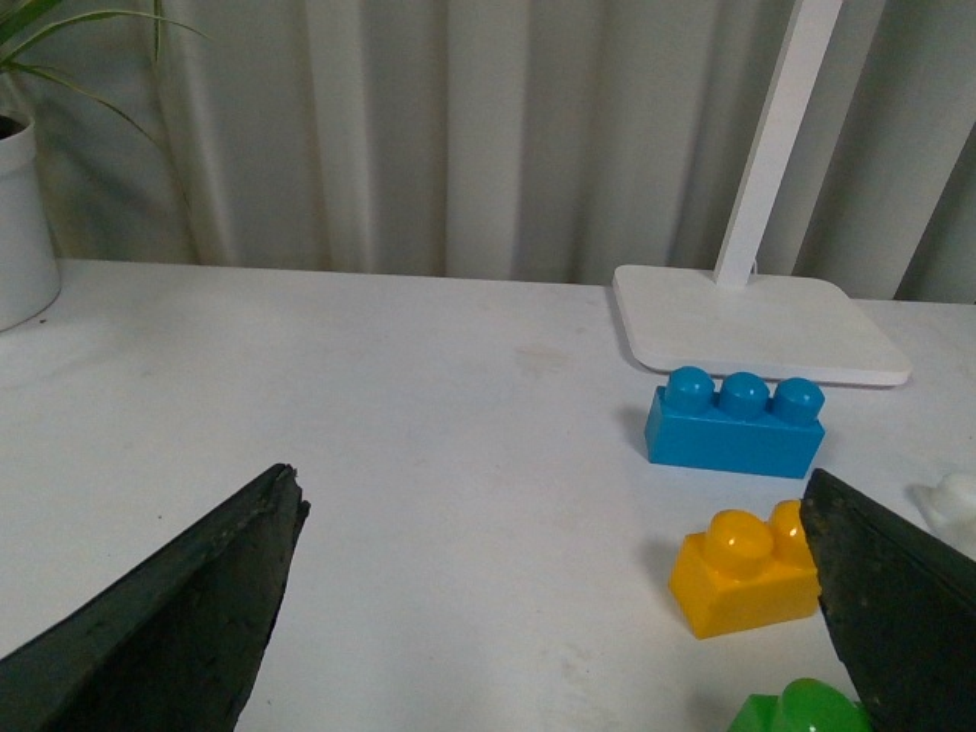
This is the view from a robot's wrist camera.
**how far r the fingers from the yellow block
Answer in a sentence.**
The distance separating the yellow block from the fingertips is 19.4 centimeters.

